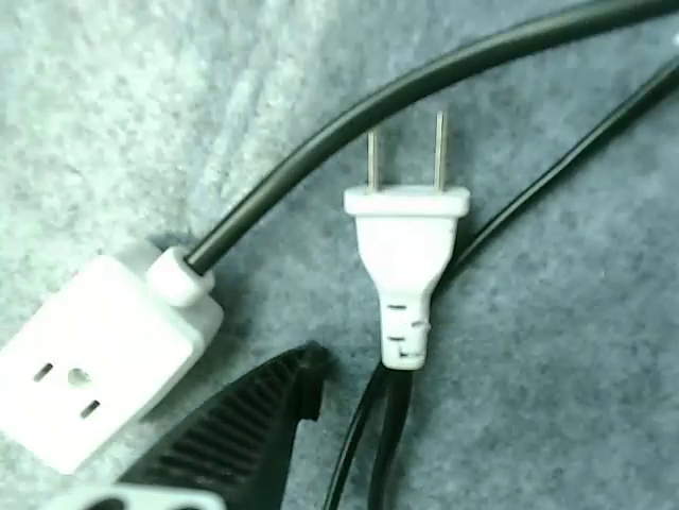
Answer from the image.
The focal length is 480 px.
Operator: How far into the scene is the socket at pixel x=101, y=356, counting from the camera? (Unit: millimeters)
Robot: About 99 millimeters
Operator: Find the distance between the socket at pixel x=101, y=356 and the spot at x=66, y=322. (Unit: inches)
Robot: About 0.4 inches
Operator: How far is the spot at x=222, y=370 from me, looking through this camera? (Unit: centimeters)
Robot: About 12.5 centimeters
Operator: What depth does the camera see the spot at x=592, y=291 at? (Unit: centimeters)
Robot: About 11.1 centimeters
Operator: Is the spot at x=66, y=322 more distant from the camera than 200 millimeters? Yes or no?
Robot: No
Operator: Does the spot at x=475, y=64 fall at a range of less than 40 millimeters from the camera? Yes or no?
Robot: No
